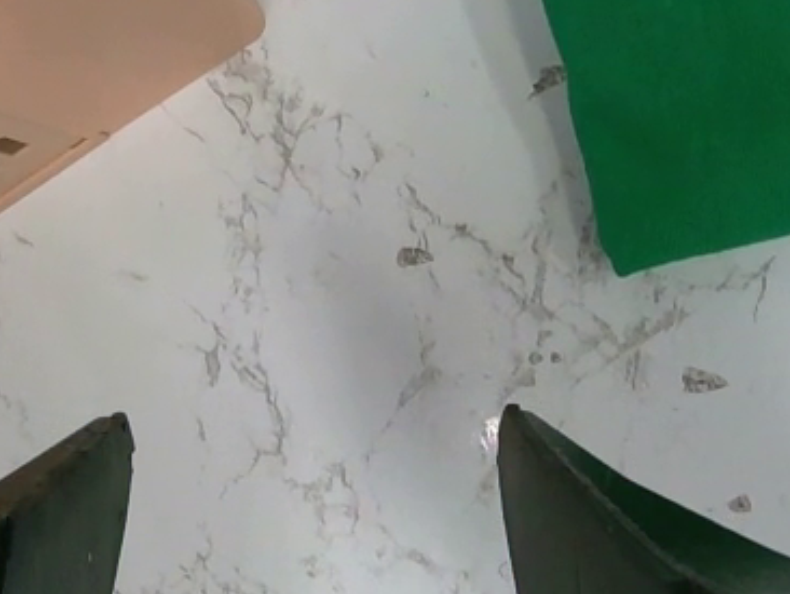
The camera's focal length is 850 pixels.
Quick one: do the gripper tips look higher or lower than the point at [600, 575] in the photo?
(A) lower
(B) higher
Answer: B
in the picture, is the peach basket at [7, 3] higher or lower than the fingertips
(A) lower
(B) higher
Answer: B
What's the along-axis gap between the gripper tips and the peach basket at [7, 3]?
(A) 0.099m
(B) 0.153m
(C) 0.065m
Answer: A
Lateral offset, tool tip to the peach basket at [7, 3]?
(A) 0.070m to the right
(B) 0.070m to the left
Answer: B
